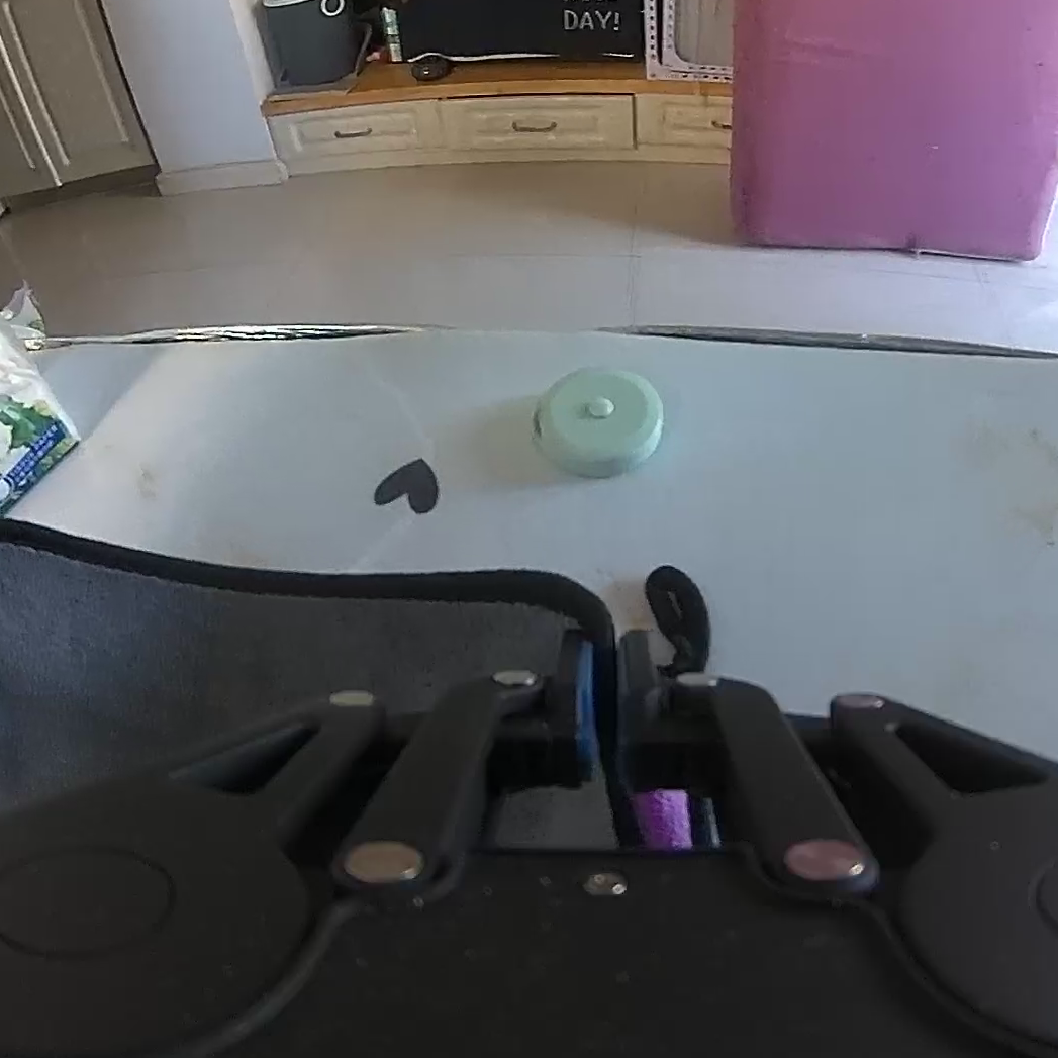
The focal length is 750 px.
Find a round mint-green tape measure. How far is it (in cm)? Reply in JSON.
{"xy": [598, 426], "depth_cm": 30.1}
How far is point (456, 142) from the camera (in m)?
1.76
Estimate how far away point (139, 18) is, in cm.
144.7
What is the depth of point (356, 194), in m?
1.78
